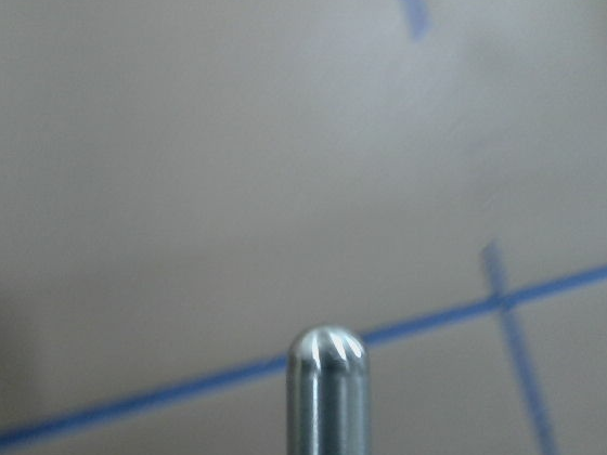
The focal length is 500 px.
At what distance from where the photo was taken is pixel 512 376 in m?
0.340

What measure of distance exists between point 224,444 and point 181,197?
0.155 meters

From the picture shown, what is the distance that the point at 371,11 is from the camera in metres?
0.396

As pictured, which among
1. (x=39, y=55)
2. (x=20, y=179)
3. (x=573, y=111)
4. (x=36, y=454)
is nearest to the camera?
(x=36, y=454)

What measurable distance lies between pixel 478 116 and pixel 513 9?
0.111m

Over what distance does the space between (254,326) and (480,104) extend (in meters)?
0.243

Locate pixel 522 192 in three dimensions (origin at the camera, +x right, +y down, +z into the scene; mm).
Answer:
(164, -26, 380)

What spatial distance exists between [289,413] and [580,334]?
303 millimetres

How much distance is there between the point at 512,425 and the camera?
1.088 ft

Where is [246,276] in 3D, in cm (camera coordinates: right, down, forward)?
(-3.7, 3.2, 32.4)

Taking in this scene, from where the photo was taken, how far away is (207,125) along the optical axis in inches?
13.65

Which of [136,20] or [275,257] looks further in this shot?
[136,20]

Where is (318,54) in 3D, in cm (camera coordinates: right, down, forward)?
(1.1, -12.9, 37.8)

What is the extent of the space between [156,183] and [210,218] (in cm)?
4.2

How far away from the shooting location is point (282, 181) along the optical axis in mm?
346

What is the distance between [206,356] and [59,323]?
89 mm

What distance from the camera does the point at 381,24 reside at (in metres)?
0.395

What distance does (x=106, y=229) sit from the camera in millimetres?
316

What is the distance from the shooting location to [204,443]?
0.293 meters

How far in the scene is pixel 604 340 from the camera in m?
0.361

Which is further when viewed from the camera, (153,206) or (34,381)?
(153,206)

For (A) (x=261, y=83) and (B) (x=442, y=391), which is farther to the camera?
(A) (x=261, y=83)

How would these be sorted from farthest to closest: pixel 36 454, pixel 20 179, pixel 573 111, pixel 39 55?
pixel 573 111, pixel 39 55, pixel 20 179, pixel 36 454
